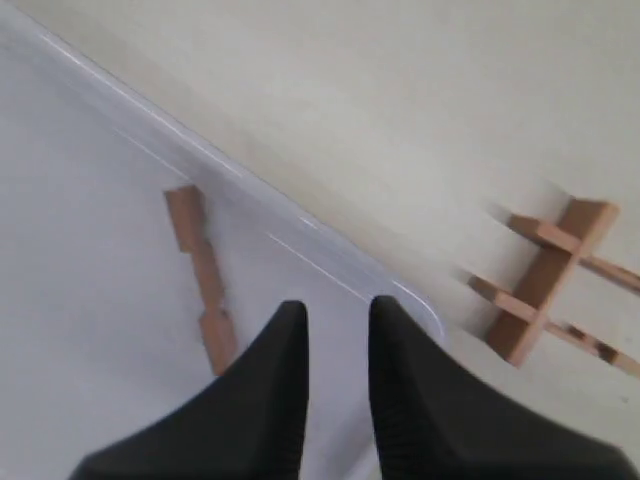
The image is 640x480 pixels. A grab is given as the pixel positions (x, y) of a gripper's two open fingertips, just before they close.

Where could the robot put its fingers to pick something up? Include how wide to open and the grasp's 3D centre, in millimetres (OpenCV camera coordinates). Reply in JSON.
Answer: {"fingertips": [[484, 363], [585, 182]], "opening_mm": 88, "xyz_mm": [92, 23, 211]}

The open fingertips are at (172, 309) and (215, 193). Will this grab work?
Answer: No

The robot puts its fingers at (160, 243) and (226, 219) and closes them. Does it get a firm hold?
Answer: Yes

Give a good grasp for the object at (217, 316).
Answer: [[129, 250], [256, 252]]

